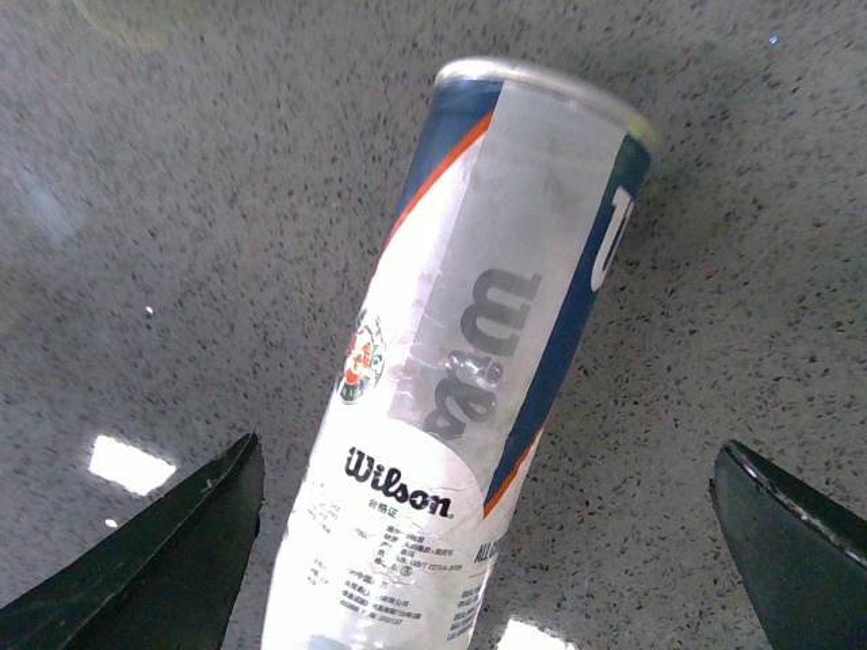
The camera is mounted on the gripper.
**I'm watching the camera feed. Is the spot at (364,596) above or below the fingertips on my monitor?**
below

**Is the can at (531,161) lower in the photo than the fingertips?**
no

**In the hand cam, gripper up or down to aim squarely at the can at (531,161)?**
up

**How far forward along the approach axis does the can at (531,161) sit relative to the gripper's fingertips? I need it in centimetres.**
7.0

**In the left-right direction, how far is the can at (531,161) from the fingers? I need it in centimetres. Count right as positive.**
1.8

